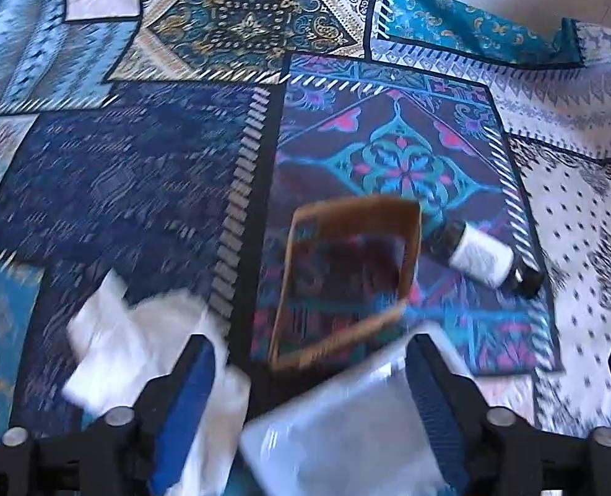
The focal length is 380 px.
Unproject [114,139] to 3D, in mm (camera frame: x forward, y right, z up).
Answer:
(249, -142, 80)

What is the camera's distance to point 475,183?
259mm

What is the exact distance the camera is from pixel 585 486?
50mm

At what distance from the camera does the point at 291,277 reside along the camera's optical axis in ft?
0.69

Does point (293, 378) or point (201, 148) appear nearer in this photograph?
point (293, 378)

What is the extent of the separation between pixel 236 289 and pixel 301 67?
20.5 centimetres

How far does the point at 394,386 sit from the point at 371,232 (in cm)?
8.3

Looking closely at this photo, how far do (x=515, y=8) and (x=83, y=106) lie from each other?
16.98 inches

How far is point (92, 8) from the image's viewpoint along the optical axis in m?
0.30

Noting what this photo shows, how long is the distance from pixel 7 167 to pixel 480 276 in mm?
351

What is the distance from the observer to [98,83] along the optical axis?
278 millimetres

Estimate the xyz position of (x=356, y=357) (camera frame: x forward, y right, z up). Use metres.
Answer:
(0.193, 0.027, -0.058)

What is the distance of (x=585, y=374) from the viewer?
195 millimetres

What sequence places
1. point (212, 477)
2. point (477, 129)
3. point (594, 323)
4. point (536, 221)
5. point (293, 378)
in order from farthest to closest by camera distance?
point (477, 129)
point (536, 221)
point (594, 323)
point (293, 378)
point (212, 477)

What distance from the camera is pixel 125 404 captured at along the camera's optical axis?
0.16 metres

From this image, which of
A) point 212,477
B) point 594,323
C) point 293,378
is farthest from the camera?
point 594,323

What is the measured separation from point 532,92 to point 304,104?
0.25 m

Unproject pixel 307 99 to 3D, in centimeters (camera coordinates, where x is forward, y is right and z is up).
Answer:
(28.3, 0.1, 11.6)

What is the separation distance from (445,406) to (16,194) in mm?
294

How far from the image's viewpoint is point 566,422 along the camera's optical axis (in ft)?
0.59

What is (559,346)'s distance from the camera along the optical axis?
203 millimetres

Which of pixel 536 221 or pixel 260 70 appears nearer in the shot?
pixel 536 221

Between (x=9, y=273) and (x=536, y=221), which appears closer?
(x=9, y=273)
